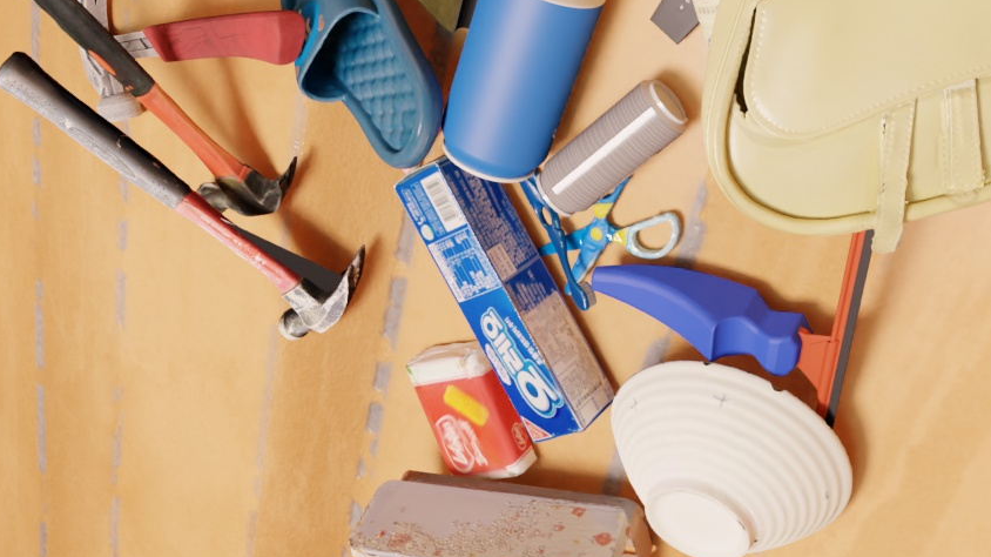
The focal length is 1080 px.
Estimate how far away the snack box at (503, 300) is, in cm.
80.7
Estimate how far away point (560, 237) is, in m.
0.78
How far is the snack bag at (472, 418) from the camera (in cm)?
88.7
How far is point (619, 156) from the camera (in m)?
0.70
